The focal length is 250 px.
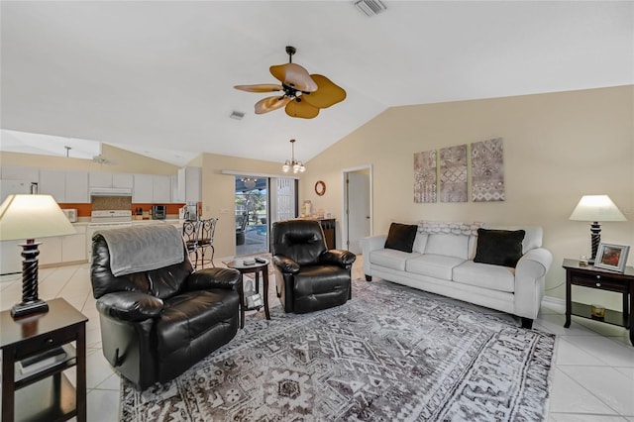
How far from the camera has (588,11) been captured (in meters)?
1.71

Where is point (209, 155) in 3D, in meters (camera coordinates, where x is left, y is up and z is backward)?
(2.26, 1.17, -5.29)

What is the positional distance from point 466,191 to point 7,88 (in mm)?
5972

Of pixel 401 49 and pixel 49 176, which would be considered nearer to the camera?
pixel 401 49

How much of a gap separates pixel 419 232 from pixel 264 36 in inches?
129

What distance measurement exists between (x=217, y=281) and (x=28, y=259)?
1.15m

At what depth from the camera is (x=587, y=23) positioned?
5.93ft

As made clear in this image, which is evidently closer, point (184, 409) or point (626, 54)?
point (184, 409)

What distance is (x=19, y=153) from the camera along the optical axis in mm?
5012

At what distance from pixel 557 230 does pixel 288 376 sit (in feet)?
11.1

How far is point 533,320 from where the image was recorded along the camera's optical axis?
2.44 metres

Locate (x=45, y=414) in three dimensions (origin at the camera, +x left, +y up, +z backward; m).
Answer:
(1.39, -1.04, -1.29)

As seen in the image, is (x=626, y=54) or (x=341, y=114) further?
(x=341, y=114)

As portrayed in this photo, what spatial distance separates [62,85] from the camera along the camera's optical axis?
3020 millimetres

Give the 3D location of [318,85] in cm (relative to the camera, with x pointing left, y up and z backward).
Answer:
(-1, 118, -238)

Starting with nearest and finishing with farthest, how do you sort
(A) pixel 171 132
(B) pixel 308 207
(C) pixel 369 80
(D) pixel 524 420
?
1. (D) pixel 524 420
2. (C) pixel 369 80
3. (A) pixel 171 132
4. (B) pixel 308 207

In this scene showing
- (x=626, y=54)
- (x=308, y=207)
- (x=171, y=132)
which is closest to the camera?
(x=626, y=54)

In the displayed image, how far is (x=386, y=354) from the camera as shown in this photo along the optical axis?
2035 mm

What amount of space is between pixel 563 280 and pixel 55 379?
183 inches

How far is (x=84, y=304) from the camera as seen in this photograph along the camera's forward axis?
309 centimetres

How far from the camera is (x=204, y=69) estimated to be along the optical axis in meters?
3.04

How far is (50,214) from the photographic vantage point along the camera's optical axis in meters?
1.48

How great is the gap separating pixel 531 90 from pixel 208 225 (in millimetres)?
5177
